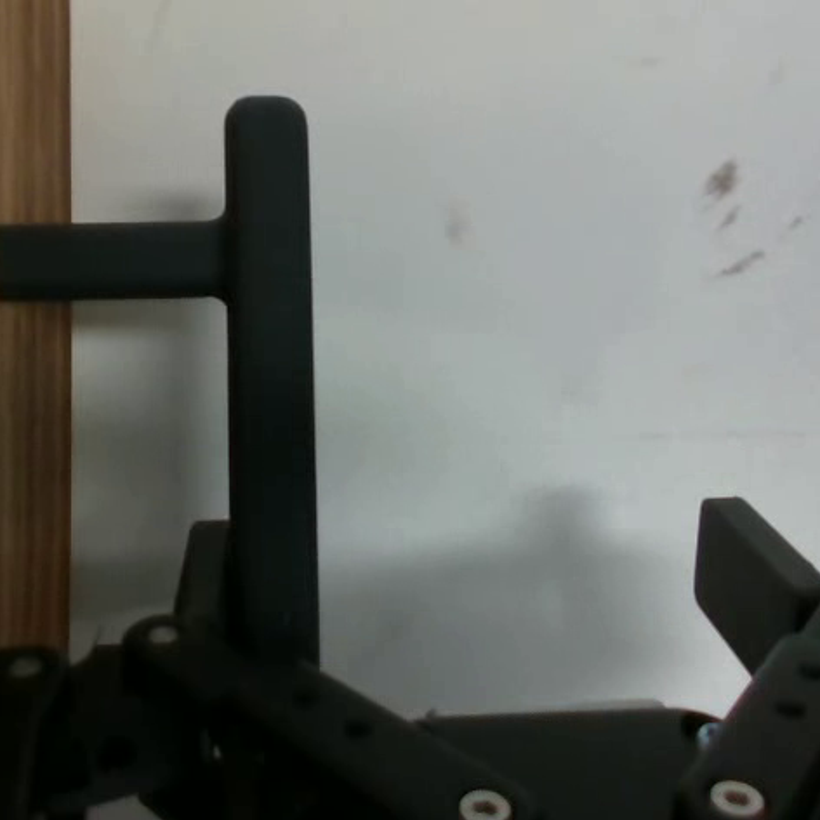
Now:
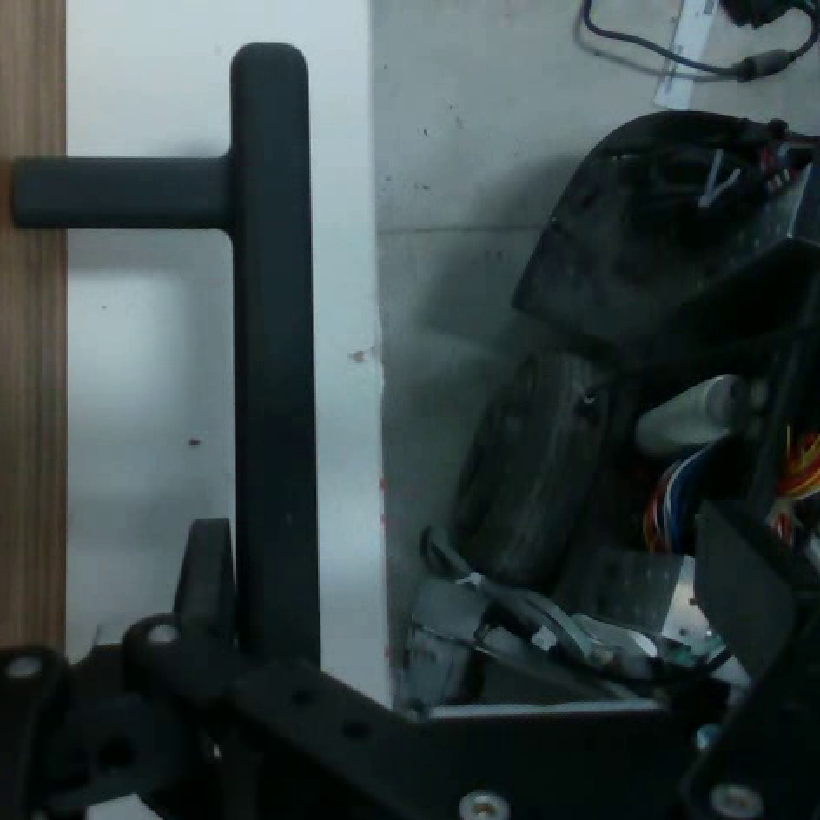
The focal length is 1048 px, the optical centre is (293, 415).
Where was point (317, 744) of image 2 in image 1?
on the gripper
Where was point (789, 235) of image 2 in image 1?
out of view
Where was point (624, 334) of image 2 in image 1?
out of view
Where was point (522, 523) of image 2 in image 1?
out of view
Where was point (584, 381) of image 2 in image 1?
out of view
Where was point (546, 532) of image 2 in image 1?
out of view
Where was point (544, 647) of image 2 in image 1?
out of view
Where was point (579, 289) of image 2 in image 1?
out of view
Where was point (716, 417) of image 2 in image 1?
out of view
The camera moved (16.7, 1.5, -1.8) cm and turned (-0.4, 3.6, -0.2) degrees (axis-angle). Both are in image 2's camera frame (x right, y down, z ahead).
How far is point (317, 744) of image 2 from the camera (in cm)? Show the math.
In image 1: it moves with the camera, so can't triangulate
Depth by eye ≈ 10.7 cm
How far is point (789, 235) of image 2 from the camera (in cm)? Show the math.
In image 1: out of view, so can't triangulate
Depth by eye ≈ 54.1 cm
